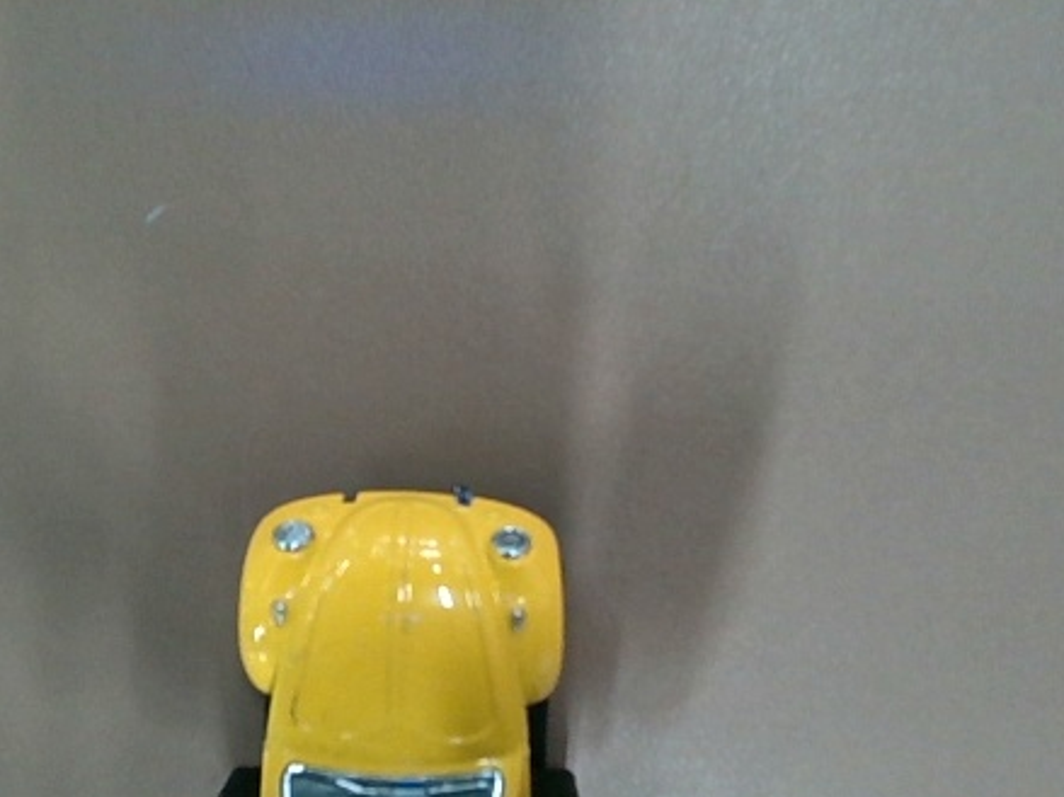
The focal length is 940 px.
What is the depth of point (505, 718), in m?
0.13
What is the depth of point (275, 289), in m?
0.14
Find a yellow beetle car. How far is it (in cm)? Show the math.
Location: (401, 621)
Edges: (262, 775), (527, 775)
Size in the image = 527 − 262 = 265 px
Actual size ≈ 3.6 cm
Depth = focal length × actual size ÷ size in the image = 940 × 3.6 ÷ 265 = 12.8 cm
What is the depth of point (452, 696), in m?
0.13
